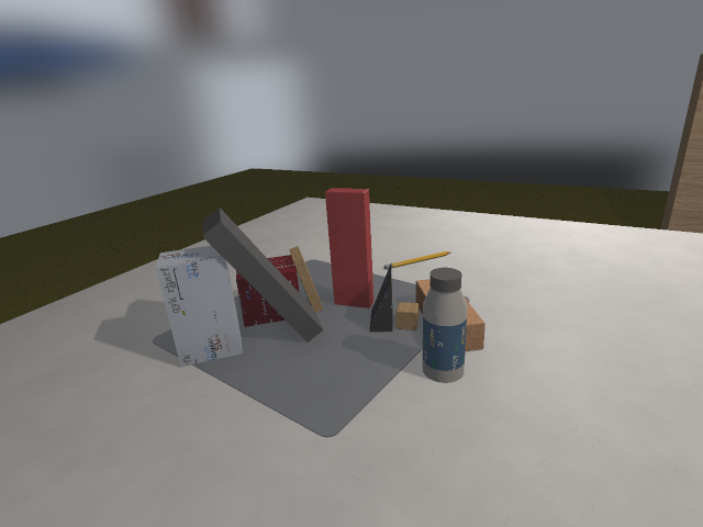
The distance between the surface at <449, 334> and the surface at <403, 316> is 0.11 m.
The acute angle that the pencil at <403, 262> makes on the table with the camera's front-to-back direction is 68 deg.
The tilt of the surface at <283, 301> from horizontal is 90 deg.
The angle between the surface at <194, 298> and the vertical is 0 deg.
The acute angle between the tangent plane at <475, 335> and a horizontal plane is 90 deg.
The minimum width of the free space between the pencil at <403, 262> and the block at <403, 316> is 0.16 m.
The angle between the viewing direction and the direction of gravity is 67 deg.
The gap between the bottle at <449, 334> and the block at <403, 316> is 0.06 m.
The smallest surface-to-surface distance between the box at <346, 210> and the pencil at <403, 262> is 0.11 m.
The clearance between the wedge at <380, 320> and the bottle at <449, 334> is 0.07 m.
